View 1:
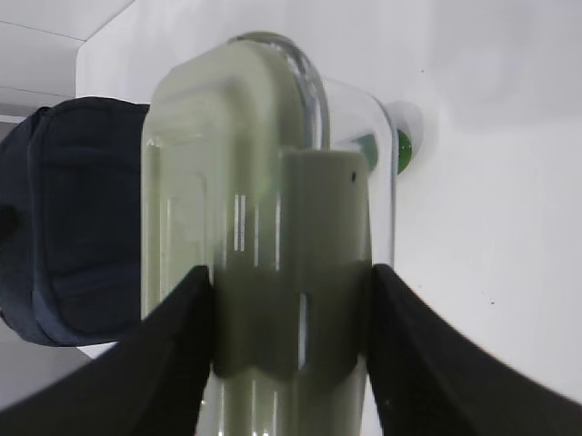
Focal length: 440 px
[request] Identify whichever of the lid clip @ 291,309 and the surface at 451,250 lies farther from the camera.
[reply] Checking the lid clip @ 291,309 against the surface at 451,250, the farther from the camera turns out to be the surface at 451,250.
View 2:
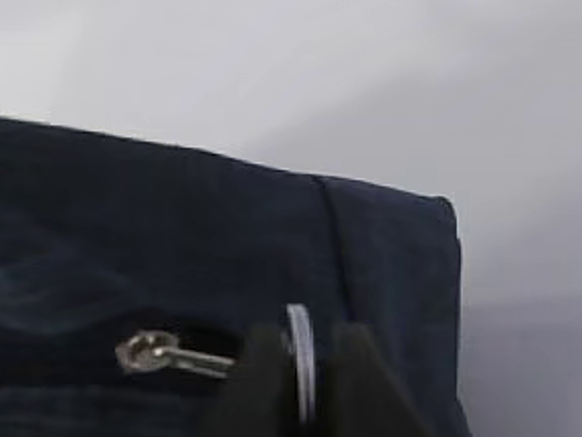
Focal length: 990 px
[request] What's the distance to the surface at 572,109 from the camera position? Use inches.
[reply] The surface at 572,109 sits 13.2 inches from the camera.
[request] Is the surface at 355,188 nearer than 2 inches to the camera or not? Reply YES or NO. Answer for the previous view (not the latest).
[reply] NO.
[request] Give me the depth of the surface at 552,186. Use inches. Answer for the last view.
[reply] The camera sees the surface at 552,186 at a depth of 12.8 inches.
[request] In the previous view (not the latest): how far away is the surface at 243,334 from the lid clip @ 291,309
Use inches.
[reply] The lid clip @ 291,309 and the surface at 243,334 sit about 0.6 inches from each other.
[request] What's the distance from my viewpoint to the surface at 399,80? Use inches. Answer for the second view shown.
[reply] Seen from the camera, the surface at 399,80 lies at a depth of 14.7 inches.
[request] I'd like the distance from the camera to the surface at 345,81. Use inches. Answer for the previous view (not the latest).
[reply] Seen from the camera, the surface at 345,81 lies at a depth of 14.8 inches.
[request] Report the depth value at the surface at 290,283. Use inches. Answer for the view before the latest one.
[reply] The distance from the camera to the surface at 290,283 is 3.9 inches.
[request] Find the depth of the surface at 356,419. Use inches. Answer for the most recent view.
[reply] The image puts the surface at 356,419 at a depth of 3.7 inches.
